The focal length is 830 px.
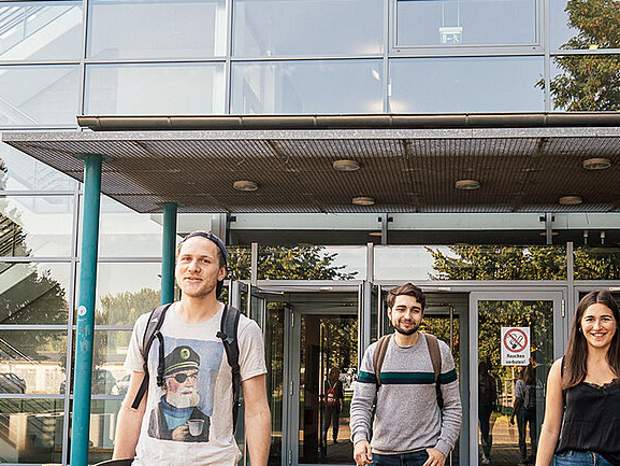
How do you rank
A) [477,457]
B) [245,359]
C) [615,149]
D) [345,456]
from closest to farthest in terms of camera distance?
[245,359] < [615,149] < [477,457] < [345,456]

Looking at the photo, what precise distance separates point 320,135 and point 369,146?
1.82 feet

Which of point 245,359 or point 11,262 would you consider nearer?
point 245,359

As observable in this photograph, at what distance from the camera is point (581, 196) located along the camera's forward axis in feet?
33.5

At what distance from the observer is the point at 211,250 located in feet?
11.3

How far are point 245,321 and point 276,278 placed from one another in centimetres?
657

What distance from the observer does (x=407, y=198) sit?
10.6 meters

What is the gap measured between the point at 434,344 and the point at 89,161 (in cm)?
527

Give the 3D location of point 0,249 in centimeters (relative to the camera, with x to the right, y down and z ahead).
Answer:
(-445, 26, 1252)

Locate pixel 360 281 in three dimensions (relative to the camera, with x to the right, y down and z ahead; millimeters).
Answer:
(595, 567, 9680)

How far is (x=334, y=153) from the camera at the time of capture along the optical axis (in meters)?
8.38

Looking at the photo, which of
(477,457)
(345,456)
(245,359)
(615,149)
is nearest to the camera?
(245,359)

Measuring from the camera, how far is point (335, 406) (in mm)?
11263

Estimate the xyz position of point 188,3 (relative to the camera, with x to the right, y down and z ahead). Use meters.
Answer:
(-1.74, -3.31, 12.63)

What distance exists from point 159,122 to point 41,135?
3.82 ft

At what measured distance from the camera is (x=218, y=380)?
11.0 ft

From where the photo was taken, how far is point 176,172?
9309 mm

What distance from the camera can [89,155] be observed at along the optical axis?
8717 millimetres

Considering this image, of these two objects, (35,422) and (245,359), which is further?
(35,422)

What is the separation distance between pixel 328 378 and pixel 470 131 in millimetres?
4685

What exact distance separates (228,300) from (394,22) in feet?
15.6

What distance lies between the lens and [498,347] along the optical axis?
31.4ft

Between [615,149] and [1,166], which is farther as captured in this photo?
[1,166]
